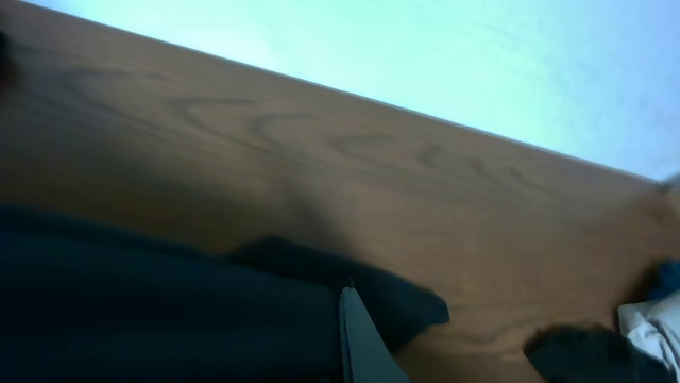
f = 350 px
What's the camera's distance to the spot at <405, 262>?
391 mm from the camera.
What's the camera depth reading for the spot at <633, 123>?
Approximately 561 mm.
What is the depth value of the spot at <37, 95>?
About 347 mm from the camera.
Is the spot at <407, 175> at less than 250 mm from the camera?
No
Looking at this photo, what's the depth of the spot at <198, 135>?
The spot at <198, 135> sits about 387 mm away.
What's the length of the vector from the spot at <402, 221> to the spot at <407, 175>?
Somewhere around 76 mm.
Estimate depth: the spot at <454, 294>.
Close to 391 mm.
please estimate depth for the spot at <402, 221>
About 420 mm.
